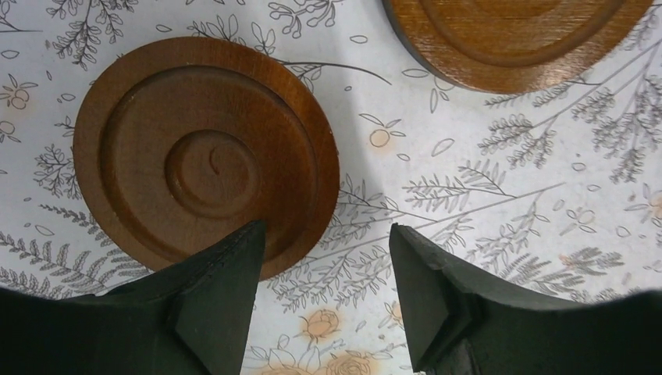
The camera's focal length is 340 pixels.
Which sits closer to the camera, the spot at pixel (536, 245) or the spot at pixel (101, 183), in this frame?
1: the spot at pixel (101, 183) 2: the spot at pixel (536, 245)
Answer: 1: the spot at pixel (101, 183)
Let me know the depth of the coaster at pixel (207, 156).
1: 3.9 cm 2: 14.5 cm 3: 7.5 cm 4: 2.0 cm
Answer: 2: 14.5 cm
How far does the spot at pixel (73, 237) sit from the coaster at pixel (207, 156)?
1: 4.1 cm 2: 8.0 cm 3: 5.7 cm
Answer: 2: 8.0 cm
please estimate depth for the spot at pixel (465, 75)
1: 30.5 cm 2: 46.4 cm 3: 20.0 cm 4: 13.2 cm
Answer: 4: 13.2 cm
